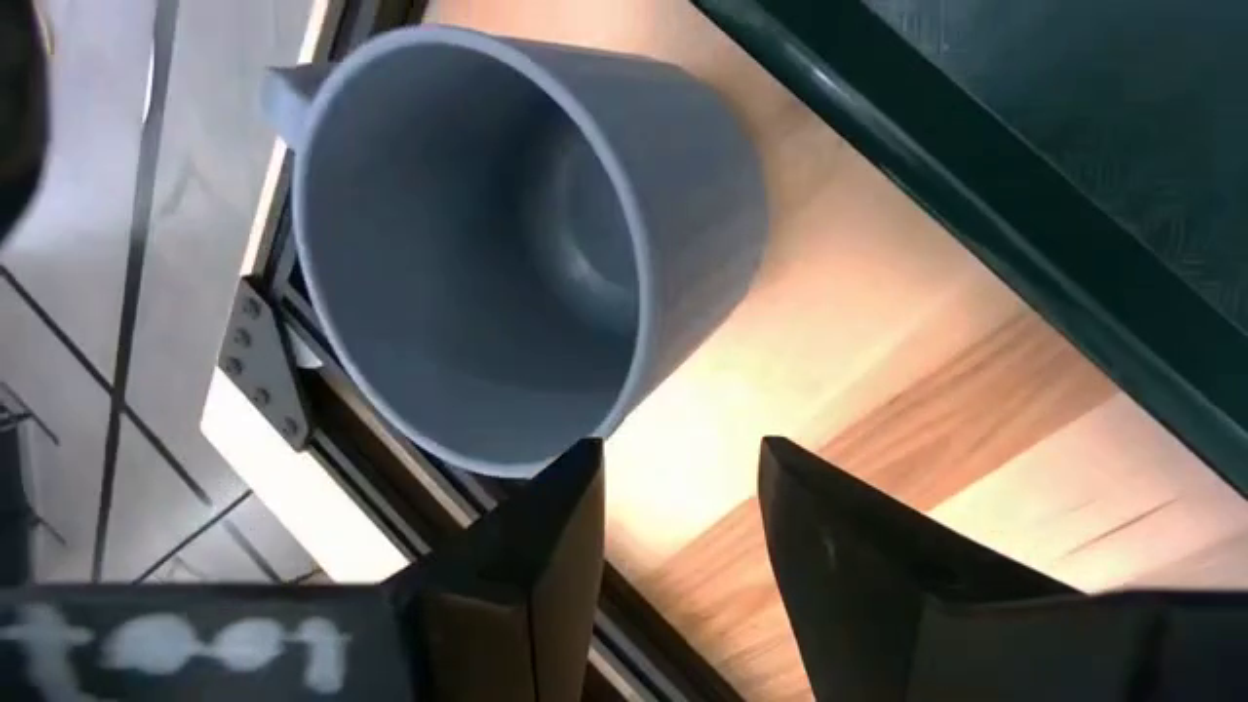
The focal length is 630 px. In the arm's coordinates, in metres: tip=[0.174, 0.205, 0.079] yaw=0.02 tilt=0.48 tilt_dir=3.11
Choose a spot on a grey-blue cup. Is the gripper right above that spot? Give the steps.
Grey-blue cup: pixel (506, 254)
Spot straight below the gripper: (806, 333)
Error right in the image ≈ -0.086 m
Error up in the image ≈ 0.022 m
Image right, in the arm's axes = (cos(yaw), sin(yaw)) = (cos(0.02), sin(0.02)) = (1.000, 0.020)
Image up, in the arm's axes = (-sin(yaw), cos(yaw)) = (-0.020, 1.000)
Move = error right × image right + error up × image up = -0.086 × (1.000, 0.020) + 0.022 × (-0.020, 1.000) = (-0.086, 0.020) m
New position = tip + move = (0.174, 0.205) + (-0.086, 0.020) = (0.088, 0.225) m
Length of the move = √((-0.086)² + 0.020²) = 0.088 m
Lined up (within 0.02 m)? 0.088 ≥ 0.02, so no
